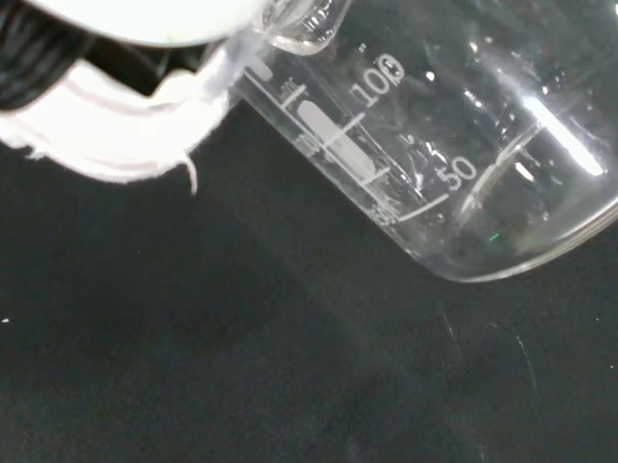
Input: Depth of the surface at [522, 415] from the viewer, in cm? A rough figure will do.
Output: ~30 cm
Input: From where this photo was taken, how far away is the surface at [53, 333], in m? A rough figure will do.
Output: ~0.24 m
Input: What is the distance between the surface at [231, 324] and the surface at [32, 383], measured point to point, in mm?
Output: ~71 mm
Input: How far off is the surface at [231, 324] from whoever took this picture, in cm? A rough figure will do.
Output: ~26 cm
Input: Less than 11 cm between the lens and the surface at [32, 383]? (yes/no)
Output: no
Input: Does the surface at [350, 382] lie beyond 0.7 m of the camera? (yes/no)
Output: no
